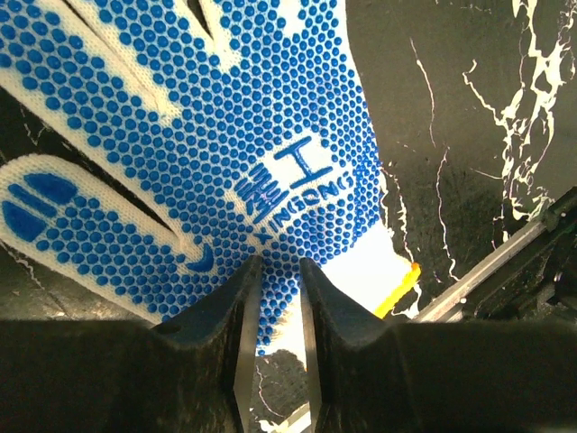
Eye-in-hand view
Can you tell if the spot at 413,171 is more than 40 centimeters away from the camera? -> No.
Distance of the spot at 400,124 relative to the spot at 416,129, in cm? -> Around 1 centimeter.
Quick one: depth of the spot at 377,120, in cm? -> Around 16 centimeters.
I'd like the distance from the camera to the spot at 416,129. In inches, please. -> Around 7 inches.
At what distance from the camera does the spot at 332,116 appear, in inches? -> Around 6 inches.
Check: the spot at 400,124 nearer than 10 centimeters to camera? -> No.
